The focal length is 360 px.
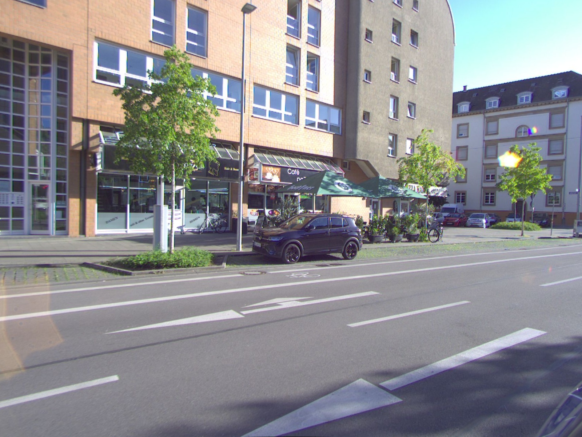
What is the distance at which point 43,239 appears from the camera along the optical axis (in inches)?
549

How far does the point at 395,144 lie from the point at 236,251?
18.5 m

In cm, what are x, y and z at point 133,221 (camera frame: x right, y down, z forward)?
(-731, 13, 1676)

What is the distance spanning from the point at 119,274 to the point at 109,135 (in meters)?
8.47

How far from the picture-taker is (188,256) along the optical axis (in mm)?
10265

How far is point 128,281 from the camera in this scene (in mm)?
8414

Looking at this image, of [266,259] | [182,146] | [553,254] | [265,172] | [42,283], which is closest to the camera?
[42,283]

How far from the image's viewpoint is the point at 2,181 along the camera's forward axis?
1657 centimetres

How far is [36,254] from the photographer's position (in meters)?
10.8

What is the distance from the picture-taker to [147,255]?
996 centimetres

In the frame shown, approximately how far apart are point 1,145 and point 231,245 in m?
10.9

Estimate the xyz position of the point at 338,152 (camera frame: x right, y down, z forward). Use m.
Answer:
(3.17, -4.25, 23.99)

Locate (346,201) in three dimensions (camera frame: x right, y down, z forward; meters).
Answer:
(3.92, -1.13, 25.70)

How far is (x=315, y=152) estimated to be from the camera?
22697mm

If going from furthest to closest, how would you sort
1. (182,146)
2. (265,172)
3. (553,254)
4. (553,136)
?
(553,136) → (265,172) → (553,254) → (182,146)

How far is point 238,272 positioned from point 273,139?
1224cm

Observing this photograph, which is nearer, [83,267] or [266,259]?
[83,267]

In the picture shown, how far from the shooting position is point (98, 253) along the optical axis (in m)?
11.3

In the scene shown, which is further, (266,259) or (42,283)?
(266,259)

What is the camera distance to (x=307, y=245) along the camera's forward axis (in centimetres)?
1197

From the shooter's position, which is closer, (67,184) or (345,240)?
(345,240)

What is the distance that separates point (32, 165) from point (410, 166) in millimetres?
18566

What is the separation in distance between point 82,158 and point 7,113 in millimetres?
3028
